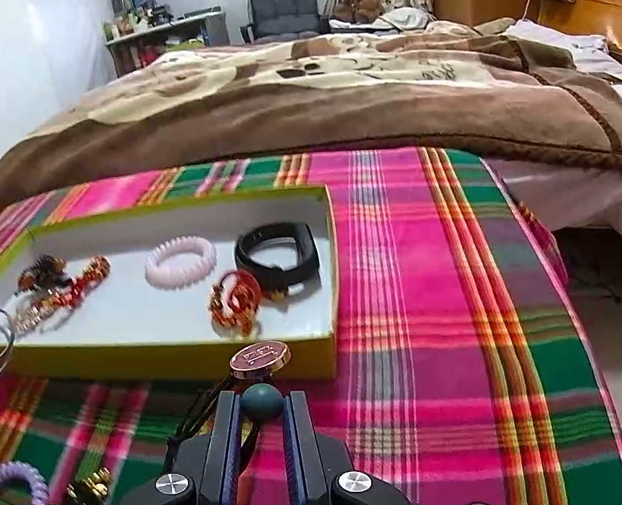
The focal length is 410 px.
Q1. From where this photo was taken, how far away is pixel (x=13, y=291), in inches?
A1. Measured from the camera, pixel (x=13, y=291) is 11.3in away.

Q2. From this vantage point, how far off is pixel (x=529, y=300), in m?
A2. The z-distance from the camera to pixel (x=529, y=300) is 0.228m.

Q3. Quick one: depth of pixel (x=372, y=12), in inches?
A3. Measured from the camera, pixel (x=372, y=12) is 91.5in away.

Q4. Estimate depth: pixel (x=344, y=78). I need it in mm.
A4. The distance from the camera to pixel (x=344, y=78) is 931mm.

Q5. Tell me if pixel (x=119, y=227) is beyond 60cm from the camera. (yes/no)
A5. no

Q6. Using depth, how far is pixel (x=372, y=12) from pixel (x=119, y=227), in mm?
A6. From pixel (x=372, y=12) to pixel (x=119, y=227) it is 2611mm.

